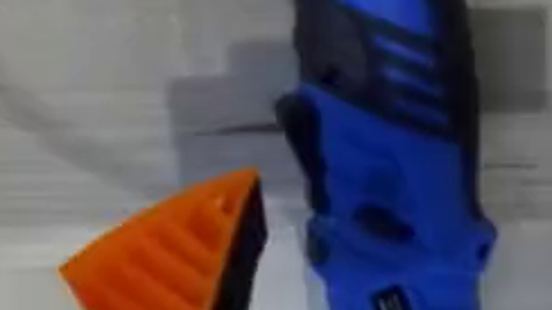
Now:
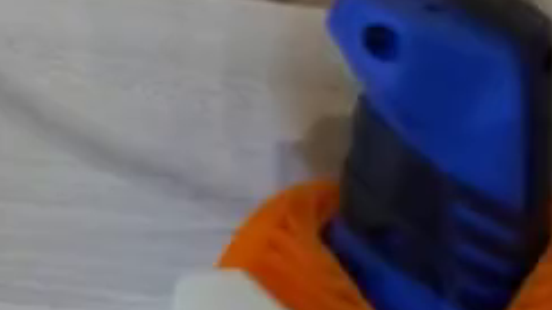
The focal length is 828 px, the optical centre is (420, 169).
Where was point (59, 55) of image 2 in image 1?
out of view
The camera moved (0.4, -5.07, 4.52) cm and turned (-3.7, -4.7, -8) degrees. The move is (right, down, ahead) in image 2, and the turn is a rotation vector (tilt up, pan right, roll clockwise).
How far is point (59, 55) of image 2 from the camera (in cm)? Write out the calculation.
Same point in image 1: out of view, so can't triangulate
Estimated depth ≈ 18.6 cm
